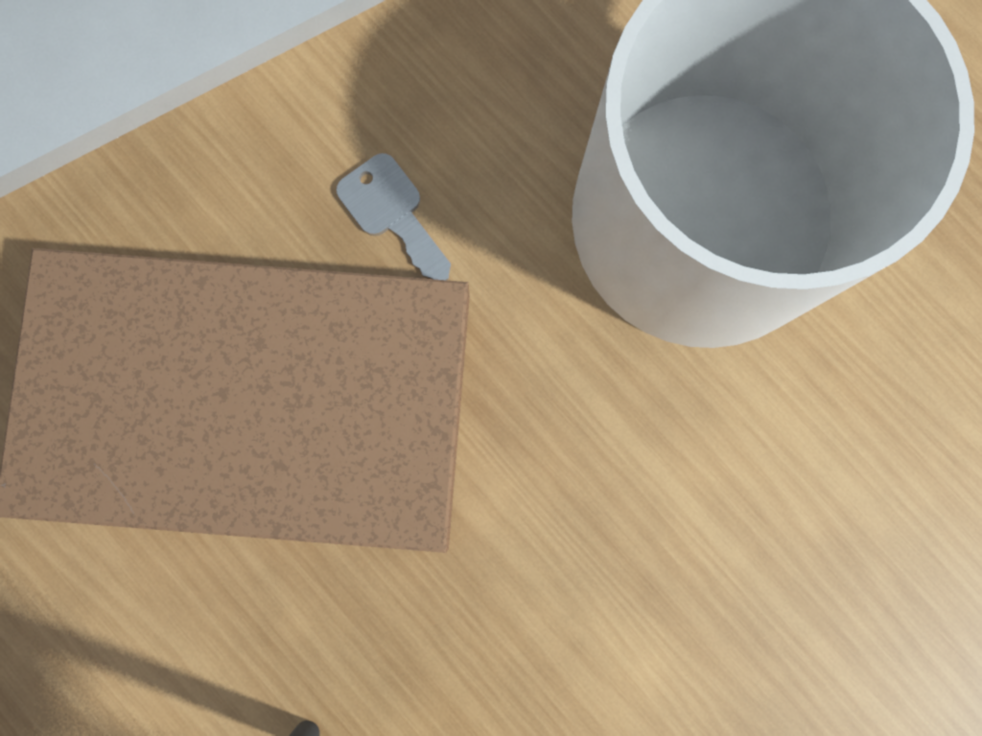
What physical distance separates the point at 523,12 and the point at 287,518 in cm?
16.3

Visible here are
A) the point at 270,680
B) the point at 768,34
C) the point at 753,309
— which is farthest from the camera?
the point at 270,680

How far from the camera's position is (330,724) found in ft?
0.854

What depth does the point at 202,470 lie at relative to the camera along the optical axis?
0.814 feet

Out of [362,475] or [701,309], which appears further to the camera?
[362,475]

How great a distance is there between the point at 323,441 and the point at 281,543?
37 millimetres

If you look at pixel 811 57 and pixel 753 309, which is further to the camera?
pixel 811 57

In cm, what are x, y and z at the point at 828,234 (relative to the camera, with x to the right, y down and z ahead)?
(9.6, -3.8, 27.4)

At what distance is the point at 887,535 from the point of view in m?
0.267

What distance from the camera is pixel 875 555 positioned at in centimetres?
26.7

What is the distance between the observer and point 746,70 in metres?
0.261

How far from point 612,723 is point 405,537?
0.255 ft

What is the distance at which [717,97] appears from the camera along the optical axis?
279mm

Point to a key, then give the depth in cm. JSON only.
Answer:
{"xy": [392, 211], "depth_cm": 27.6}

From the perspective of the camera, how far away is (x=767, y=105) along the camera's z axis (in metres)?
0.276

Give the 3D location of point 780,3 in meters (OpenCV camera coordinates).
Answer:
(0.068, -0.086, 0.226)

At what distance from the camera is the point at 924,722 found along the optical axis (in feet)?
0.856

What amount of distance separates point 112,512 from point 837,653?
0.197m
